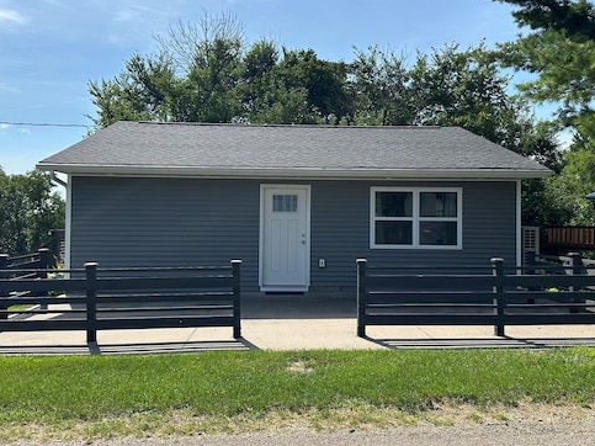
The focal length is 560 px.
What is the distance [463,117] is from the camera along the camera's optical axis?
1036 inches

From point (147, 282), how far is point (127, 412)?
8.99 feet

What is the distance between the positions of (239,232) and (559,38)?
688cm

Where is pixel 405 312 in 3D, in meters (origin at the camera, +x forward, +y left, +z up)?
(9.33, -1.81, -1.48)

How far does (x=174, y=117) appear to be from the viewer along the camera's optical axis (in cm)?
2899

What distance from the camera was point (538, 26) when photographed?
40.9ft

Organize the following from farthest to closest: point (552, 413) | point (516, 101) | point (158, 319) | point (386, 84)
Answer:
point (386, 84)
point (516, 101)
point (158, 319)
point (552, 413)

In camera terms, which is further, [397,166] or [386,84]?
[386,84]

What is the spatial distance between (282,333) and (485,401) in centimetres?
339

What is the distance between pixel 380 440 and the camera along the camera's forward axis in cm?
408

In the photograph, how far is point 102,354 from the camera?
6519mm

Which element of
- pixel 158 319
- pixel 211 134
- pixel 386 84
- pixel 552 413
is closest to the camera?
pixel 552 413

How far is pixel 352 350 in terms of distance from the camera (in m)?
6.42

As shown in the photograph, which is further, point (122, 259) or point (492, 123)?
point (492, 123)

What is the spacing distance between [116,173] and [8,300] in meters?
3.77

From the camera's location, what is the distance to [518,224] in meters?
11.2

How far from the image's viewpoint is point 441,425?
172 inches

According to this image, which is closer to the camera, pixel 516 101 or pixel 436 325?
pixel 436 325

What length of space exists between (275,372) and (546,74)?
682 cm

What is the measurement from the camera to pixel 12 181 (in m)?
30.0

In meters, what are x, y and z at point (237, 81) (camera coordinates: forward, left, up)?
(33.33, 3.64, 8.50)

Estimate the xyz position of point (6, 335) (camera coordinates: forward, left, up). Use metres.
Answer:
(7.64, 3.97, -1.53)

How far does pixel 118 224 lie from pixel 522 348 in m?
7.64
